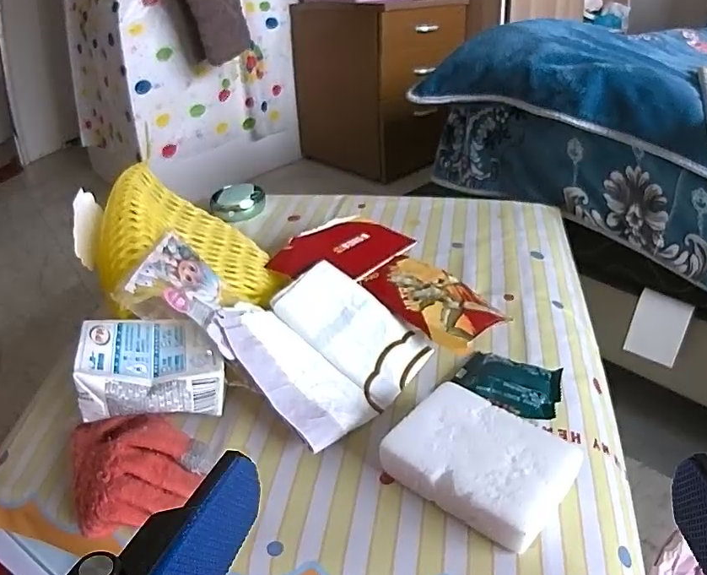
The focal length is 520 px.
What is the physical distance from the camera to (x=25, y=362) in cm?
112.6

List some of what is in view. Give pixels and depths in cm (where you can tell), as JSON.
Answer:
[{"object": "white foam block", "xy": [481, 472], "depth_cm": 26.4}, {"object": "green packet", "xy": [510, 382], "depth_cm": 33.5}, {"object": "orange-red cloth", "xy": [127, 472], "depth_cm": 27.4}, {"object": "yellow foam net", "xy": [181, 224]}, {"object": "blue-white milk carton", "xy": [148, 371], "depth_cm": 32.8}, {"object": "small striped table", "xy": [371, 527], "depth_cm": 27.4}]

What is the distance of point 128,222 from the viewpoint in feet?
1.20

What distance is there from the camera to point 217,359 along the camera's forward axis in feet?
1.11

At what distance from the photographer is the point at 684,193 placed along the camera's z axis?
1.702ft

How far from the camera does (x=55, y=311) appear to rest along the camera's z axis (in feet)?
4.25

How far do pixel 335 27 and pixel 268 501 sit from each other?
1552 mm

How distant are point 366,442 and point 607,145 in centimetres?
48.5

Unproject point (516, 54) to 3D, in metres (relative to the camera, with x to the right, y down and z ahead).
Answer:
(0.197, -0.304, 0.601)

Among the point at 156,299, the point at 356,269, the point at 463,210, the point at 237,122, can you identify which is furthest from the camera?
the point at 237,122

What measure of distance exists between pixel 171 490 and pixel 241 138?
5.255 ft

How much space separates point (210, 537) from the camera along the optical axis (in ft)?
0.30

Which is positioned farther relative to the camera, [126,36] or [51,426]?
[126,36]

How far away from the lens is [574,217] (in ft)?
2.19

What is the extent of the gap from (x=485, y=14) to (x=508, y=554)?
1.68 metres

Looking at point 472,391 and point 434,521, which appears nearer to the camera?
point 434,521

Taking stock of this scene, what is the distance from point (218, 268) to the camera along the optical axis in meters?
0.41

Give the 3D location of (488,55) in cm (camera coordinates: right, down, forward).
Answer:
(16.5, -31.0, 62.6)
